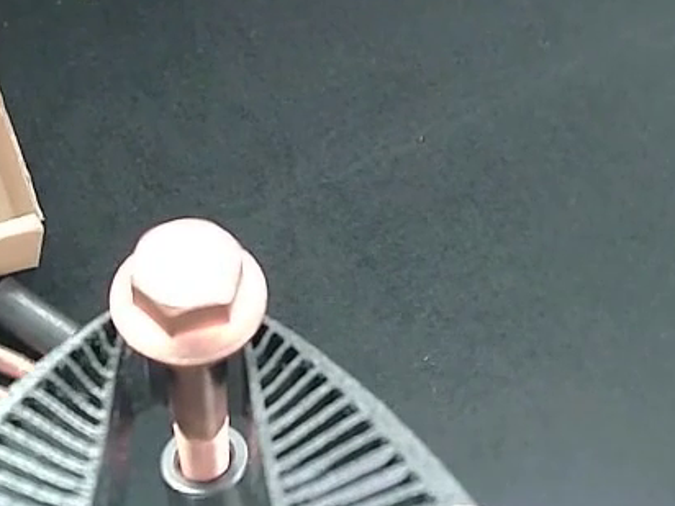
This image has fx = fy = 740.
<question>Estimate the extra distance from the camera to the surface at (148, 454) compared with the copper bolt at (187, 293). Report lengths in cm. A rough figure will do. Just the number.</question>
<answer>17</answer>
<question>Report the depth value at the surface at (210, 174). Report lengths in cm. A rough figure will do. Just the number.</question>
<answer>31</answer>
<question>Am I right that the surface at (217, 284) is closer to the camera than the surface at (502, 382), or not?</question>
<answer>yes</answer>
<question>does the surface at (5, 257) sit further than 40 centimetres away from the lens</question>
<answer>no</answer>
